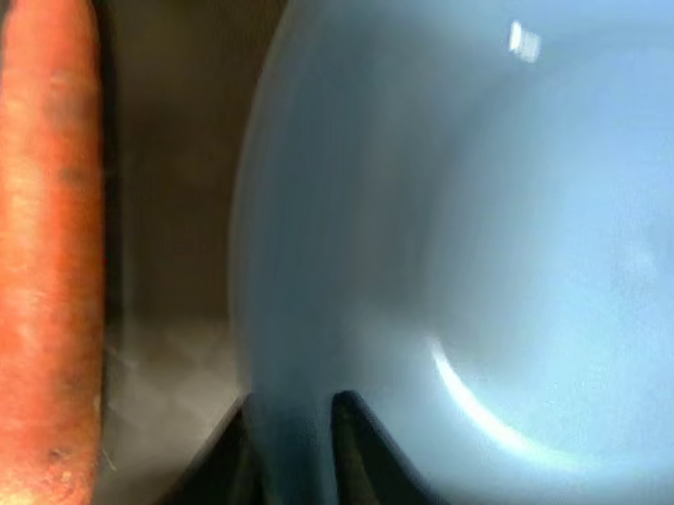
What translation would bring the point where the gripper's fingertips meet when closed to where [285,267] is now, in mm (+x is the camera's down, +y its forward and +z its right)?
(-30, 24, -5)

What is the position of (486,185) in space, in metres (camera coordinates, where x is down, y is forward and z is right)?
(-0.018, 0.123, 0.039)

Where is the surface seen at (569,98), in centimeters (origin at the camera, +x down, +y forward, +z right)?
(-3.9, 12.1, 5.9)

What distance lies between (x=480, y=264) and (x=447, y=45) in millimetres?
57

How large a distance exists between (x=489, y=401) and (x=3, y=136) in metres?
0.137

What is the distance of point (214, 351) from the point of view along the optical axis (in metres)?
0.119

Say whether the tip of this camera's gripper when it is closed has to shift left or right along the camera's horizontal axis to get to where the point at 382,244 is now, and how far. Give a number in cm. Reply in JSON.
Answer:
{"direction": "right", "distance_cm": 2.1}

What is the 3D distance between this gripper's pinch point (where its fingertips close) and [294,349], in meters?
0.026

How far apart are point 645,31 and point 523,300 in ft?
0.238

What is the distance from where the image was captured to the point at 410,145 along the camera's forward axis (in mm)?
119

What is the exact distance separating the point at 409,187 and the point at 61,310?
88mm

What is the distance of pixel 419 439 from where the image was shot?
125 millimetres

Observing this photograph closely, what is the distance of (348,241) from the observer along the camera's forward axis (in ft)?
0.392

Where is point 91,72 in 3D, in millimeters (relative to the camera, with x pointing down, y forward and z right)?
(-41, 99, -56)

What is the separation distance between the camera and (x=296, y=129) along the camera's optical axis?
11.5cm

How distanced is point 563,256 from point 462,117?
1.84 inches

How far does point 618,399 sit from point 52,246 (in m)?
0.153

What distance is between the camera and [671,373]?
0.445 feet

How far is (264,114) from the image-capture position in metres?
0.114

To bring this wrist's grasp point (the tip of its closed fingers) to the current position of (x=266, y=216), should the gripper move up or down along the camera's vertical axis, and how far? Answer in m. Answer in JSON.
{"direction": "up", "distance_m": 0.043}

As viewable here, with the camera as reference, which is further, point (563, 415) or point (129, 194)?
point (563, 415)

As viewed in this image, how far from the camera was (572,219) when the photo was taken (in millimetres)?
127

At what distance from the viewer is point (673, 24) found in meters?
0.116
